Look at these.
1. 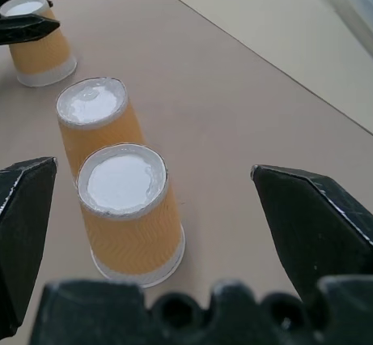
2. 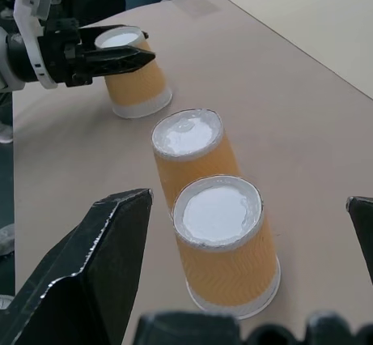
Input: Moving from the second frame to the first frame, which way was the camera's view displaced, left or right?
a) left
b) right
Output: b
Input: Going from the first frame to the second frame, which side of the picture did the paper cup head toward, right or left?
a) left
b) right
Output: b
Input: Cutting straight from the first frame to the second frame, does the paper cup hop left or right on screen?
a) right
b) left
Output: a
